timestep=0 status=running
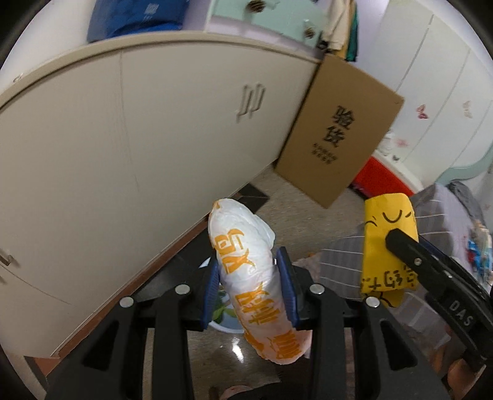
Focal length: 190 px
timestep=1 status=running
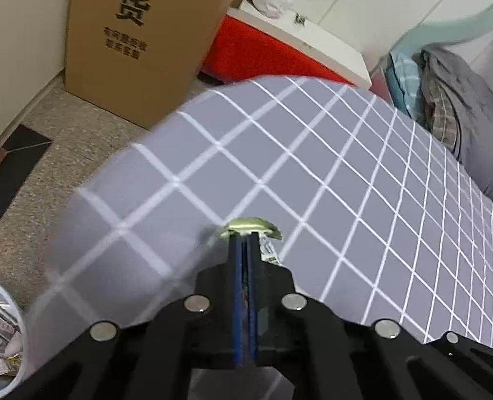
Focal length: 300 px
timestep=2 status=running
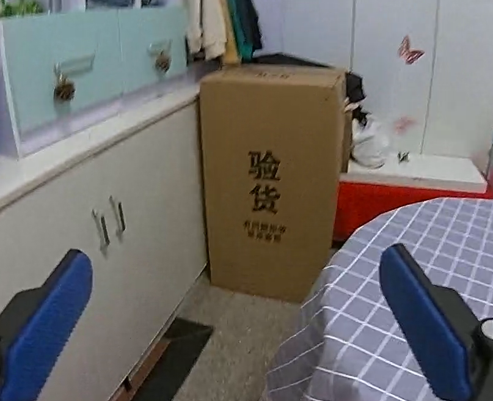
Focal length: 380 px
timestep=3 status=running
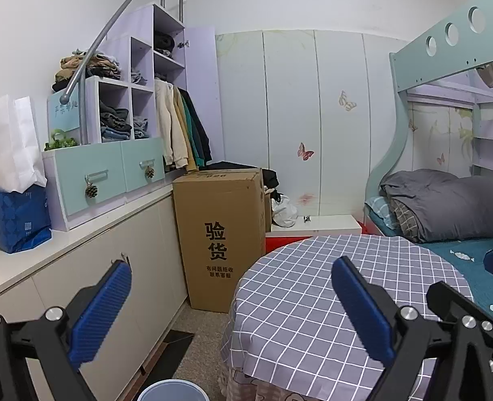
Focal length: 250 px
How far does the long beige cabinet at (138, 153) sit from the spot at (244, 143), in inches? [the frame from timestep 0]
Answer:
Around 17.2 inches
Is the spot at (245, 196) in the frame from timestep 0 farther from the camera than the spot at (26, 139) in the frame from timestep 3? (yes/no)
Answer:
Yes
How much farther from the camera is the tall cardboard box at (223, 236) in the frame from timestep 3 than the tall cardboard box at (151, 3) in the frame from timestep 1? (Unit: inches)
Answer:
25.9 inches
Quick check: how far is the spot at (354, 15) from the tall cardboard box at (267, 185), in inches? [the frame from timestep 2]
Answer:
Around 36.6 inches
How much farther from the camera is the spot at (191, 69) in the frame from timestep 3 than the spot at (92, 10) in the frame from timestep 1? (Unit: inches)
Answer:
40.2 inches
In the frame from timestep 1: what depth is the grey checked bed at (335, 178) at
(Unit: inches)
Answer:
Around 8.1 inches
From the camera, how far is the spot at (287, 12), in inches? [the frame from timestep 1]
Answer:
Around 44.9 inches
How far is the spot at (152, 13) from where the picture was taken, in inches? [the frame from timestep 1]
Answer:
Around 25.7 inches
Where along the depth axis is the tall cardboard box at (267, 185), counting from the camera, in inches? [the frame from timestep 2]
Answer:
Around 48.3 inches
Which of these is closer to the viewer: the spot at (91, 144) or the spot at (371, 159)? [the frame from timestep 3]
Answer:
The spot at (91, 144)
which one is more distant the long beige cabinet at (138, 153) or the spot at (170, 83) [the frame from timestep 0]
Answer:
The long beige cabinet at (138, 153)
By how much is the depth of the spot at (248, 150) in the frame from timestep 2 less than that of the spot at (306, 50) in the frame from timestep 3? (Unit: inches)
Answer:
15.7 inches
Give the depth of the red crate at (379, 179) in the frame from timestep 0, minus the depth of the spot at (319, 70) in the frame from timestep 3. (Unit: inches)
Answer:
-18.8 inches
